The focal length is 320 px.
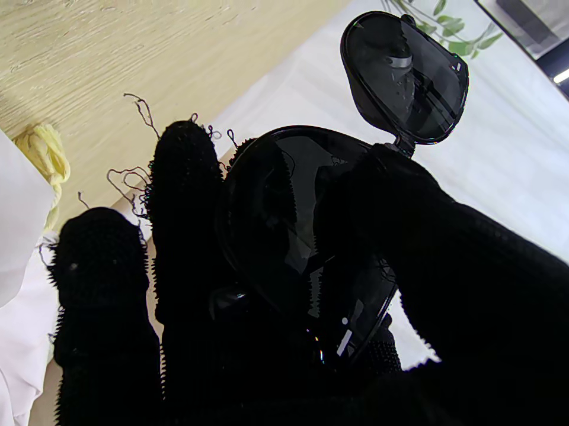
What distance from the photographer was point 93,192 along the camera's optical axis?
1.169 ft

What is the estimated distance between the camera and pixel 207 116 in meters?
0.490

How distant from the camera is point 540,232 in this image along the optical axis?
29.06 inches

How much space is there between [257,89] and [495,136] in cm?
63.3

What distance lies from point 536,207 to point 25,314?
96.3 centimetres

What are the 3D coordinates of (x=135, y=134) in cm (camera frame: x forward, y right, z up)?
(34.6, -16.0, 8.4)

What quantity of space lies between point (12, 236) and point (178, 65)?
0.796 feet

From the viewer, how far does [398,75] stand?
16.6 centimetres

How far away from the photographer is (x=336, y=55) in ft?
2.454

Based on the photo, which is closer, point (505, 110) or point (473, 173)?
point (473, 173)

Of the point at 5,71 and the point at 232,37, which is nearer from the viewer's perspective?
the point at 5,71

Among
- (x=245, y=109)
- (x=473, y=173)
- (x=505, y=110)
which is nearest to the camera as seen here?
(x=245, y=109)

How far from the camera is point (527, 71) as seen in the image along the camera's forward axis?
96.4cm

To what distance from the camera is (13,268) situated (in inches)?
5.23

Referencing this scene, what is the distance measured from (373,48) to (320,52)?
0.637 m

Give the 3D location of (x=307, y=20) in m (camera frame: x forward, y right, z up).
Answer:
(0.604, 0.044, 0.360)

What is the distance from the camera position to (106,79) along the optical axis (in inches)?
9.83

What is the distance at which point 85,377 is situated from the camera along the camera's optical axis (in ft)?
0.261

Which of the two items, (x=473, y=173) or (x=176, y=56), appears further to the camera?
(x=473, y=173)

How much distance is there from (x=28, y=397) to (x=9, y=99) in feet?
0.943

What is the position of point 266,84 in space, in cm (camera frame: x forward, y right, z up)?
(63.4, -3.5, 25.2)

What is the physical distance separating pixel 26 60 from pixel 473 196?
774 mm

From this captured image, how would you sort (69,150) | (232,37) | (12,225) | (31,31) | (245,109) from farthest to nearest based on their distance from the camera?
(245,109), (232,37), (69,150), (31,31), (12,225)
